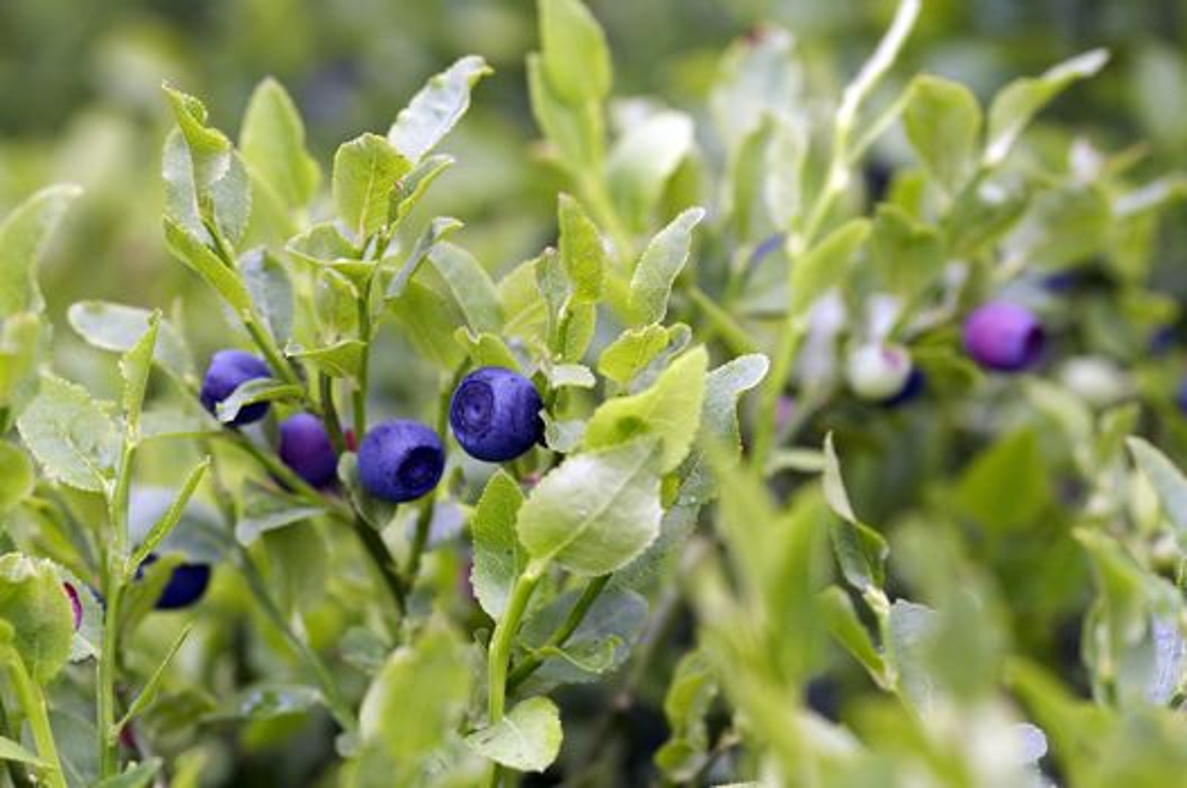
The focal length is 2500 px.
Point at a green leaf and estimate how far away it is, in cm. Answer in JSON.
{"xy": [852, 532], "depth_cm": 21.7}
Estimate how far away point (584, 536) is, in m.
0.197
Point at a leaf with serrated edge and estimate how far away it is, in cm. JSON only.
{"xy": [595, 509], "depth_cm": 19.5}
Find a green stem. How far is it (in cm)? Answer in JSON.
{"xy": [109, 676], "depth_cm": 20.8}
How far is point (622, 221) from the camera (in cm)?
27.3
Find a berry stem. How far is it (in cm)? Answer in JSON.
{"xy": [559, 631], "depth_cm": 21.0}
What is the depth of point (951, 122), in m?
0.266
